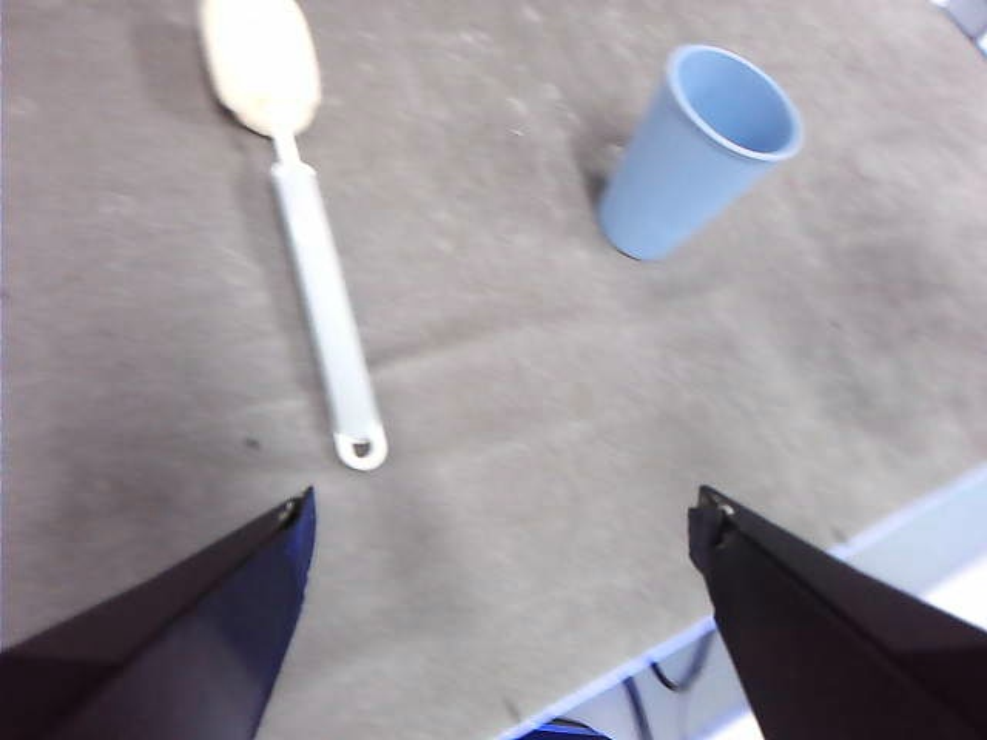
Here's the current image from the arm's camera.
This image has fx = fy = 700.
Tell me the width of the cup seen at [693, 153] in the real world. Measure in inches.
2.8
The brush seen at [310, 232] is how far from the camera (inches)?
13.6
